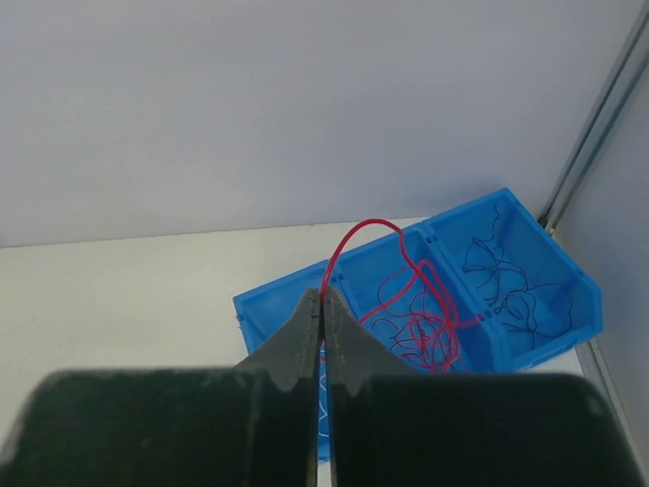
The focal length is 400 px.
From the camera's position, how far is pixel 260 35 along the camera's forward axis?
0.469m

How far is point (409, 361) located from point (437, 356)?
0.043 meters

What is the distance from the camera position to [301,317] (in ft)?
0.363

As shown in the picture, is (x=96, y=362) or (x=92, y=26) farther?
(x=96, y=362)

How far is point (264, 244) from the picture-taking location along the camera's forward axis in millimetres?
765

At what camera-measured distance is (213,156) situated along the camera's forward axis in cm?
63.2

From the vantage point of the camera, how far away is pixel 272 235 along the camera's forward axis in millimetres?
772

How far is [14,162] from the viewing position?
0.650m

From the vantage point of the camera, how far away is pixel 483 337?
0.512 metres

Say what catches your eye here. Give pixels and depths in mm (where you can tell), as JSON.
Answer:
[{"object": "metal frame post", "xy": [593, 113], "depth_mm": 543}, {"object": "red cable", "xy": [376, 221]}, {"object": "blue bin", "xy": [266, 309], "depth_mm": 612}]

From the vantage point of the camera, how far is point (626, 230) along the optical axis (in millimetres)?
527

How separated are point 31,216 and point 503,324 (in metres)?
0.884

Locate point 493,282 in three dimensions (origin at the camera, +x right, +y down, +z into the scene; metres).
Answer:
(0.275, 0.055, 0.648)

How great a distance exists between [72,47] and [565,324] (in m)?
0.766

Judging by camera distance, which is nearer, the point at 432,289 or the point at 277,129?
the point at 277,129

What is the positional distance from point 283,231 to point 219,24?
39.2 cm

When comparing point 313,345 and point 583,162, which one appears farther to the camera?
point 583,162

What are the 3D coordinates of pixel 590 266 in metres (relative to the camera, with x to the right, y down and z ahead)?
(0.419, 0.028, 0.620)
